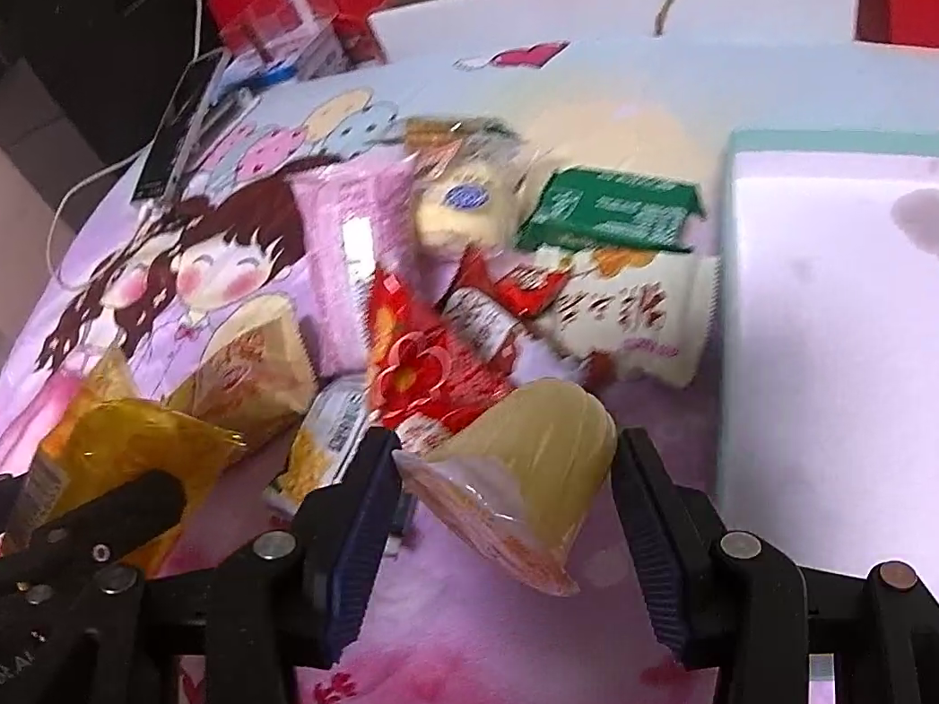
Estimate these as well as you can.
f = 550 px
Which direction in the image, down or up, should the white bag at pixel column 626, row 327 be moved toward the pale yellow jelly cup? down
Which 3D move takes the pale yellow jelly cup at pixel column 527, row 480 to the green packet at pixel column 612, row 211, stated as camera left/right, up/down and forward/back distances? 0.05 m right, then 0.07 m up, then 0.14 m forward
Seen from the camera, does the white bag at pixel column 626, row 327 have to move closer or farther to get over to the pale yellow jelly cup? closer
